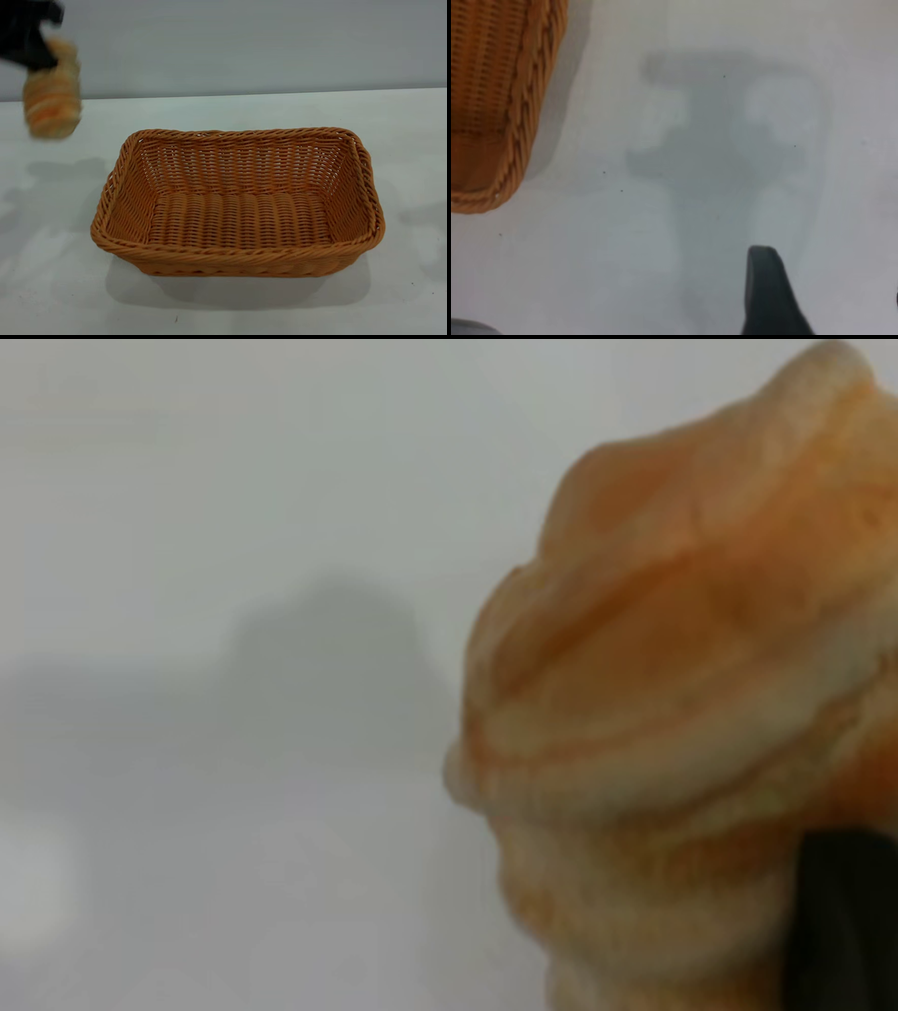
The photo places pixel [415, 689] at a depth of 0.314 metres.
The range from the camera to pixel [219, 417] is 0.309 metres.
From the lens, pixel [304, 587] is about 0.310 metres away.
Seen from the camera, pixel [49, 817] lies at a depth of 0.292 metres.
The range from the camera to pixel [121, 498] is 0.302 metres.
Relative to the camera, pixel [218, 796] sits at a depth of 0.301 metres.
